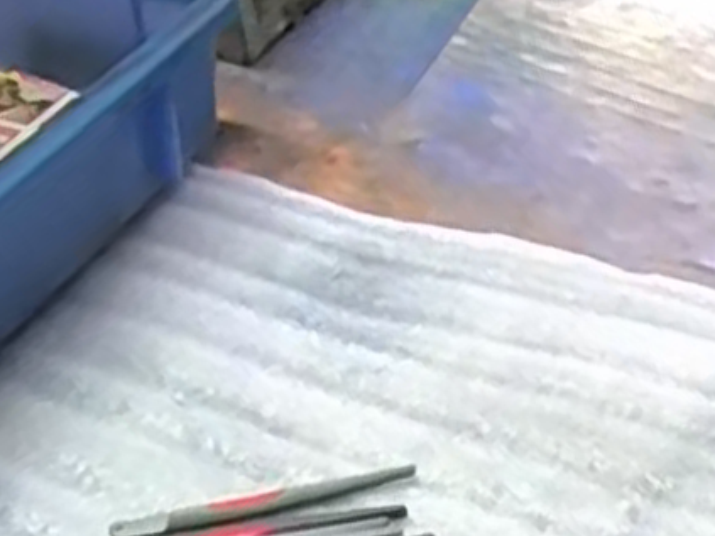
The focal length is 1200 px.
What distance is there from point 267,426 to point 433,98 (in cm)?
24.0

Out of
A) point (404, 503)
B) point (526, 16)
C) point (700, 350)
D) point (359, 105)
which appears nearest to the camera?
point (404, 503)

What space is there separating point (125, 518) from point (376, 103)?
0.914ft

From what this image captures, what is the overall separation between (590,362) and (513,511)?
0.07 m

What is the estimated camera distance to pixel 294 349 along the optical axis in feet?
1.53

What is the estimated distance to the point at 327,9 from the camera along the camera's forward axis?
2.299 ft

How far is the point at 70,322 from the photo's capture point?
0.48 metres

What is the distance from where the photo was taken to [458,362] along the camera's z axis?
1.493 ft

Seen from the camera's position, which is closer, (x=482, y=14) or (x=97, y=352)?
(x=97, y=352)

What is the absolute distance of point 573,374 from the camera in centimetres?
44.2

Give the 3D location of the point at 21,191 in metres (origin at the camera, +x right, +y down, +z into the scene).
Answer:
(-0.121, -0.027, 0.436)

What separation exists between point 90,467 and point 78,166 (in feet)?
0.39

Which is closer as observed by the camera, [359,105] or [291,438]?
[291,438]

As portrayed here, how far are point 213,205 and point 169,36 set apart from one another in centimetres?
7.9

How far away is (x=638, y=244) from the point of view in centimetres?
51.4

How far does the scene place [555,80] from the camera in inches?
24.78

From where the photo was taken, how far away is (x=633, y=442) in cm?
41.9

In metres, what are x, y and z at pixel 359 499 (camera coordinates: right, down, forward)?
(0.001, 0.079, 0.406)

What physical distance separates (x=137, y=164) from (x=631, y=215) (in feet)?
0.71

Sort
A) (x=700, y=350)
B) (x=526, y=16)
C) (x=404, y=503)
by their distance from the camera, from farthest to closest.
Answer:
(x=526, y=16), (x=700, y=350), (x=404, y=503)

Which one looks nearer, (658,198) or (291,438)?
(291,438)

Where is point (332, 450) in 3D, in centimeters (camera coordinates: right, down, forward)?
(-0.9, 6.4, 42.1)

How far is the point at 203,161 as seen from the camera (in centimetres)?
57.8
